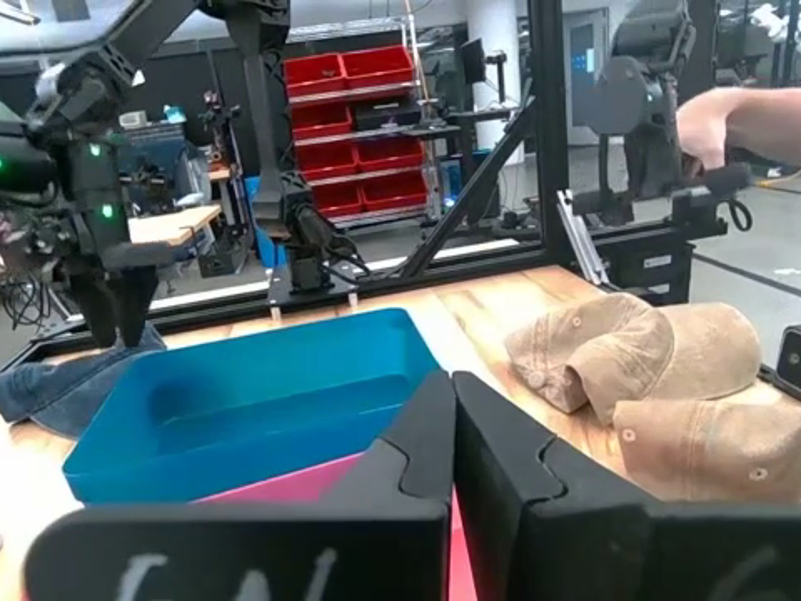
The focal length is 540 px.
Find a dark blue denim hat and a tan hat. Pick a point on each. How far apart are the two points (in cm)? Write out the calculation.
Dark blue denim hat: at (52, 394), depth ≈ 54.6 cm
Tan hat: at (608, 351), depth ≈ 40.1 cm
Difference in the image plane ≈ 51.3 cm
Depth difference = 54.6 - 40.1 = 14.5 cm
Straight-line distance = sqrt(difference in the image plane^2 + depth difference^2) = sqrt(51.3^2 + 14.5^2) = 53.3 cm
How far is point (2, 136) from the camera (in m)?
0.46
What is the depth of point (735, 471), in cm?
29.4
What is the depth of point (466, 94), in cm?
378.4
